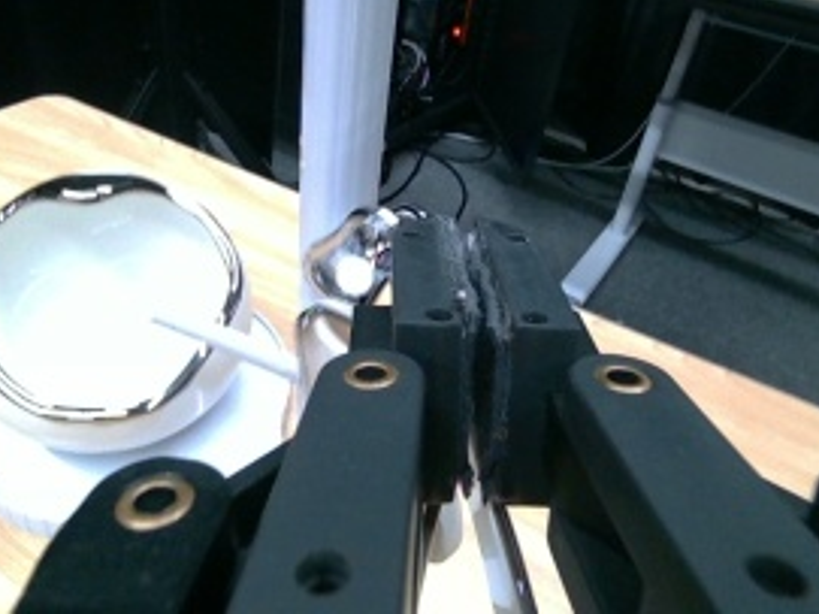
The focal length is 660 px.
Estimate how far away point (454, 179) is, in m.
1.857
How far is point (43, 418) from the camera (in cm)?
26.9
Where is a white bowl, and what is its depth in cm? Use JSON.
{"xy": [95, 258], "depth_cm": 34.1}
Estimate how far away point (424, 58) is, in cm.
185.6
